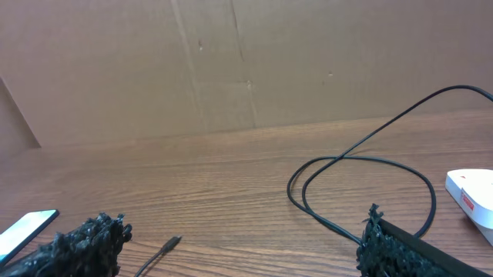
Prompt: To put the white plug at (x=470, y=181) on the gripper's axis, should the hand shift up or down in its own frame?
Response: Down.

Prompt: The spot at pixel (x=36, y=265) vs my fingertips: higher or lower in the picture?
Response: Lower.

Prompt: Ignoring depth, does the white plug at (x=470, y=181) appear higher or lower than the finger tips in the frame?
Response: Higher.

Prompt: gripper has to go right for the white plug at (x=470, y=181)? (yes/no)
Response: Yes.

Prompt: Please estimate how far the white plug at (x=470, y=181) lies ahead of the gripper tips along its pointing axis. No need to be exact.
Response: ~0.18m.

